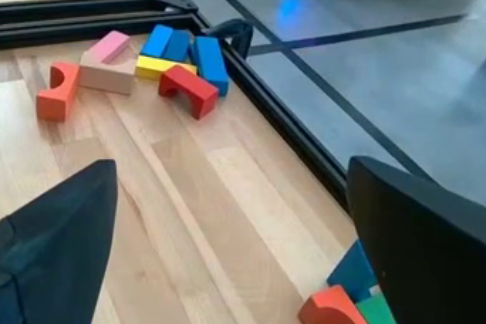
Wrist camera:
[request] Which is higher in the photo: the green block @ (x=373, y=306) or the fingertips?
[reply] The fingertips.
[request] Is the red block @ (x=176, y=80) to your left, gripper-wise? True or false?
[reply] True.
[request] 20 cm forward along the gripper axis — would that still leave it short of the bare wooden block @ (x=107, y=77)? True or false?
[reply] True.
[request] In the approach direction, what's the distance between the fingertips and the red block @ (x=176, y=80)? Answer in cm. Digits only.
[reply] 39.1
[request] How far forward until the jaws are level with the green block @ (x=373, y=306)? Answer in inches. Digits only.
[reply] 6.7
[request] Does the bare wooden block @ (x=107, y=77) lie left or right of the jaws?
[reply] left
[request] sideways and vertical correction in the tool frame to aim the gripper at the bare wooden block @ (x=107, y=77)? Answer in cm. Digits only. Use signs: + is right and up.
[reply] [-9.5, -9.6]
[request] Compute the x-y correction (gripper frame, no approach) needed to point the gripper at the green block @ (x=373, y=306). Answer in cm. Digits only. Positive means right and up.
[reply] [13.1, -20.6]
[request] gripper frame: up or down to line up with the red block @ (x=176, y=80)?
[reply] down
